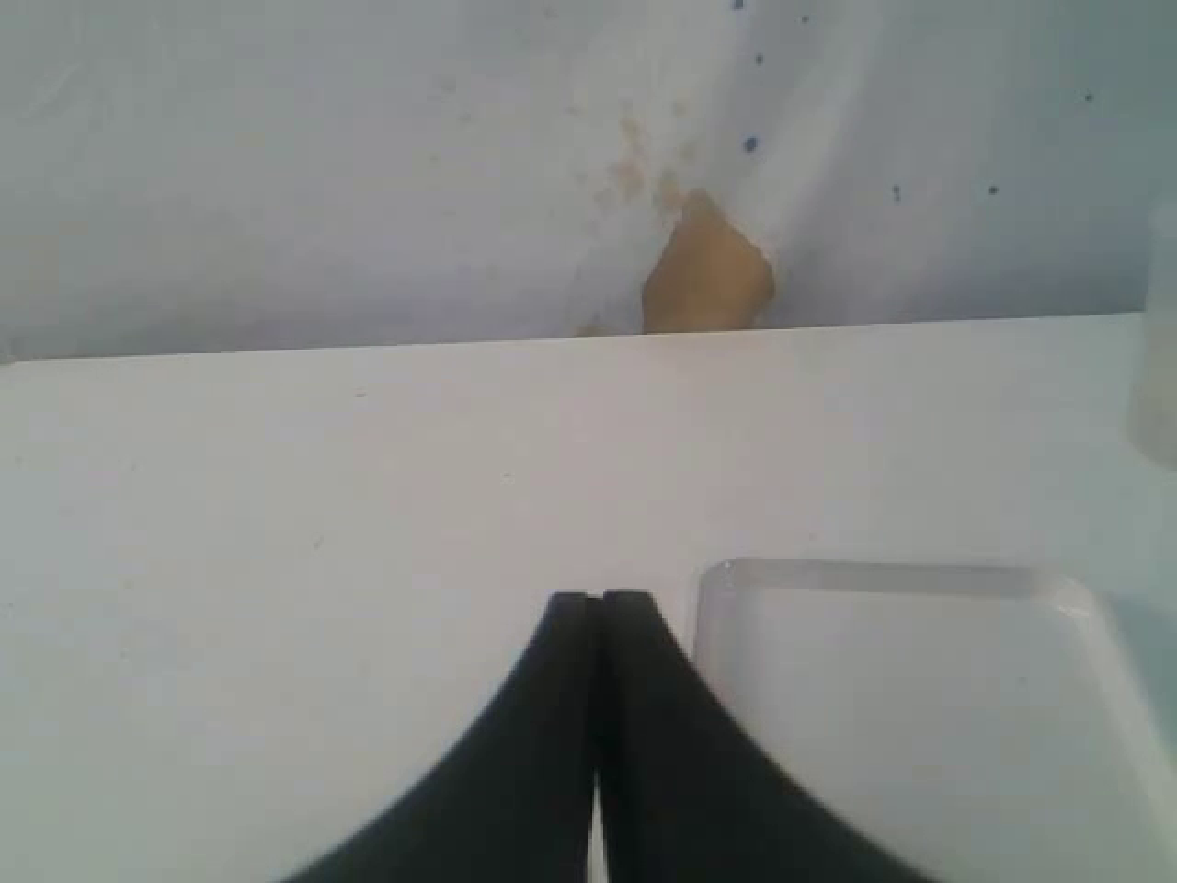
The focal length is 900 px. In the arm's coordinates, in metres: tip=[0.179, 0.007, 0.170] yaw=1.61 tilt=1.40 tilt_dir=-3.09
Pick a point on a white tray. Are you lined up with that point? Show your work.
White tray: at (959, 707)
Spot straight below the gripper: below the image
Offset right in the image ~ 0.130 m
Offset up in the image ~ 0.159 m
Image right, in the arm's axes = (cos(yaw), sin(yaw)) = (cos(1.61), sin(1.61)) = (-0.039, 0.999)
Image up, in the arm's axes = (-sin(yaw), cos(yaw)) = (-0.999, -0.039)
Move = offset right * image right + offset up * image up = 0.130 * (-0.039, 0.999) + 0.159 * (-0.999, -0.039) = (-0.164, 0.124) m
Target = tip + move = (0.179, 0.007) + (-0.164, 0.124) = (0.015, 0.131) m
Length of the move = sqrt((-0.164)**2 + 0.124**2) = 0.206 m
Lined up (within 0.02 m)? 0.206 >= 0.02, so no
